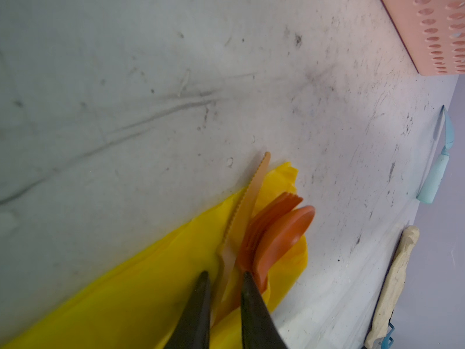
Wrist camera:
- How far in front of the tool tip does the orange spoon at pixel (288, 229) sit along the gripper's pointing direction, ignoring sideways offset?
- The approach-axis offset between the TCP and the orange spoon at pixel (288, 229) is 0.017 m.
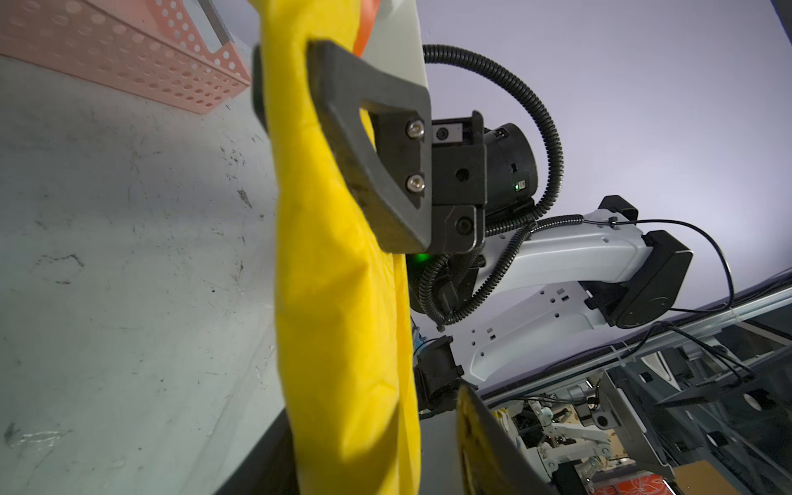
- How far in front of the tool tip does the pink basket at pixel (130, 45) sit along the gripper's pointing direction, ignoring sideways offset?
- The approach-axis offset between the TCP and the pink basket at pixel (130, 45) is 0.234 m.
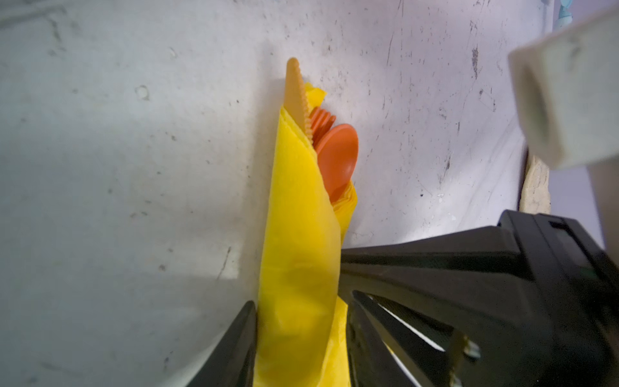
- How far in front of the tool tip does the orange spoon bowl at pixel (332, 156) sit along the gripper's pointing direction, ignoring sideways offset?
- The approach-axis offset between the TCP and the orange spoon bowl at pixel (332, 156) is 0.040 m.
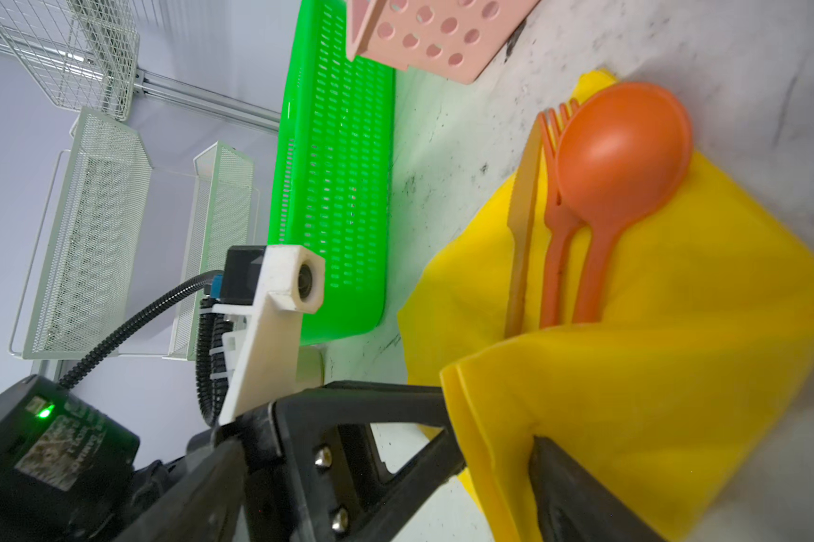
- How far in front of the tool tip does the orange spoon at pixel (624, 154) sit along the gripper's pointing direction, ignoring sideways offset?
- The approach-axis offset between the TCP and the orange spoon at pixel (624, 154) is 0.051 m.
